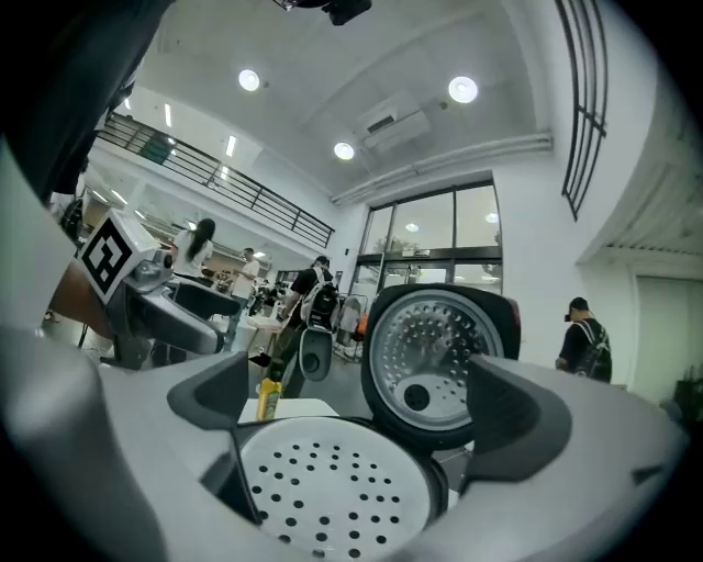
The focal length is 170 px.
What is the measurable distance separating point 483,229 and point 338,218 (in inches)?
172.66

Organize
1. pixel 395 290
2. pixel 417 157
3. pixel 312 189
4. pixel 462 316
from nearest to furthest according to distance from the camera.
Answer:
pixel 462 316 → pixel 395 290 → pixel 417 157 → pixel 312 189

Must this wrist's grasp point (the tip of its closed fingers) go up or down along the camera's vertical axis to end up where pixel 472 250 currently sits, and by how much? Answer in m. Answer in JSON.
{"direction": "up", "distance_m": 0.547}

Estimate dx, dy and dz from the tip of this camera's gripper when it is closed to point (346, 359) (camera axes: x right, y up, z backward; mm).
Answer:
(-129, -1821, -3427)

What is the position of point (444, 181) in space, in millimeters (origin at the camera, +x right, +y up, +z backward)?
(2136, 2227, -3263)

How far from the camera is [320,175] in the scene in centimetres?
489.3

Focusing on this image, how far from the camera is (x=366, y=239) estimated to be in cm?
490.0

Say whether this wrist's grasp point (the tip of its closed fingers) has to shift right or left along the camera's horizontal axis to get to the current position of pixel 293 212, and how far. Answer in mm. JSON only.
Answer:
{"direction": "left", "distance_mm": 1727}

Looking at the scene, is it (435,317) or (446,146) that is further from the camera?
(446,146)

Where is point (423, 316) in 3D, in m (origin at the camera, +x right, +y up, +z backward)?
(0.125, -0.070, -0.275)

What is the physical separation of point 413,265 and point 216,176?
5120 millimetres

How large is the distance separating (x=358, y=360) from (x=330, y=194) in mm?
5188

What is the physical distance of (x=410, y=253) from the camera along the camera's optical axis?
11.922 feet

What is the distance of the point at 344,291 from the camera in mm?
4561

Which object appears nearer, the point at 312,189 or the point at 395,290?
the point at 395,290

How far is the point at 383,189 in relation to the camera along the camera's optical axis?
4387mm

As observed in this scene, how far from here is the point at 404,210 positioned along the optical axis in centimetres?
422.6

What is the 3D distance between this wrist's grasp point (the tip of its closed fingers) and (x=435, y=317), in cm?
21.2

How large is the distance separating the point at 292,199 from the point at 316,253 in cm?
178.7

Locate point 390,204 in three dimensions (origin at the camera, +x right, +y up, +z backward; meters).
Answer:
(1.117, 2.136, -4.594)

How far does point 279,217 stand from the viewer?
166.40 inches

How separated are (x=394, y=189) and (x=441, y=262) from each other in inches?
93.86

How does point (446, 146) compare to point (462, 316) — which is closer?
point (462, 316)

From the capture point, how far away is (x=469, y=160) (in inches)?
107.31

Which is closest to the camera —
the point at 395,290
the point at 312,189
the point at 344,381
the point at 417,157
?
the point at 395,290

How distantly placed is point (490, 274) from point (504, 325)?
3163 mm

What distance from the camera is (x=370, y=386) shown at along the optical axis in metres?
0.290
